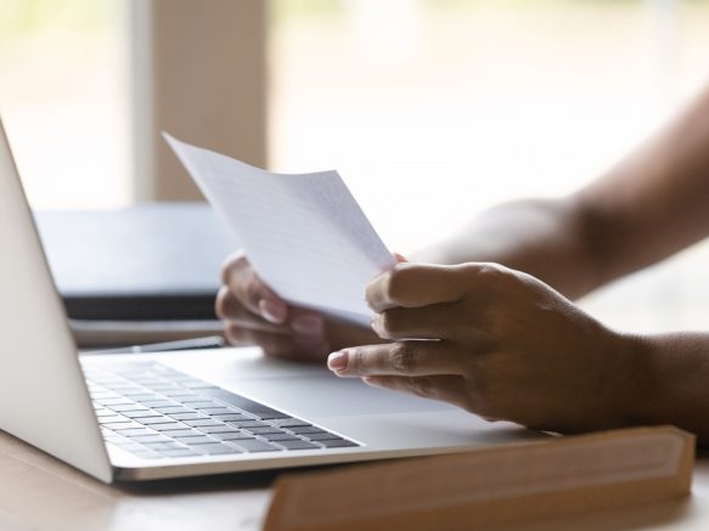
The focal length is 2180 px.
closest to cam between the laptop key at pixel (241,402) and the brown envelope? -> brown envelope
